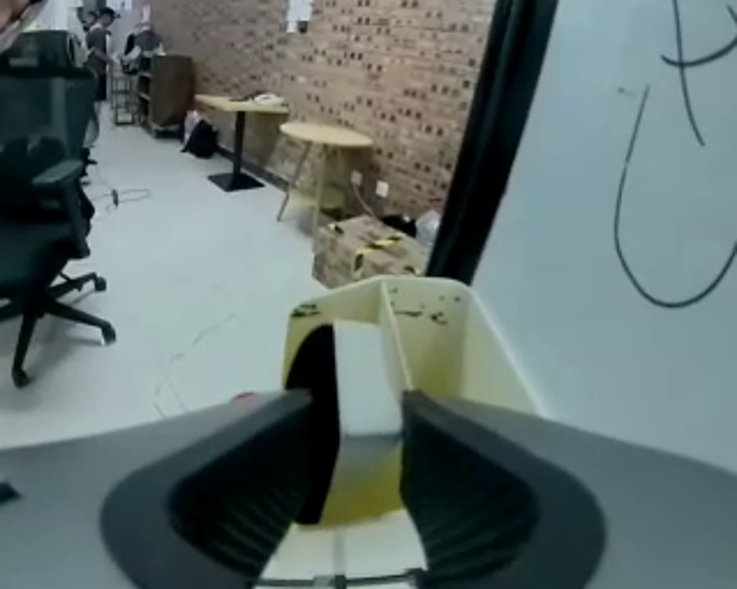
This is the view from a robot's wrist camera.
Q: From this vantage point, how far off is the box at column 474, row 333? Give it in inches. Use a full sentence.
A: Looking through the camera, the box at column 474, row 333 is about 6.4 inches away.
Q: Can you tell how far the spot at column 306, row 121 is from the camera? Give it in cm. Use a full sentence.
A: From the lens, the spot at column 306, row 121 is about 250.7 centimetres away.
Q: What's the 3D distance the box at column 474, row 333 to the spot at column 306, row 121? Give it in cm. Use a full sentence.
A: The estimated distance from the spot at column 306, row 121 to the box at column 474, row 333 is 277.4 centimetres.
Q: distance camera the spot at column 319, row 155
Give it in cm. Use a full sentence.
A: The spot at column 319, row 155 sits 218.4 centimetres from the camera.
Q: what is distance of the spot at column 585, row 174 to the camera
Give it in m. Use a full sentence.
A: The estimated depth of the spot at column 585, row 174 from the camera is 0.105 metres.
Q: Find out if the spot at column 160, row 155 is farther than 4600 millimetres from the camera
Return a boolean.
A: False
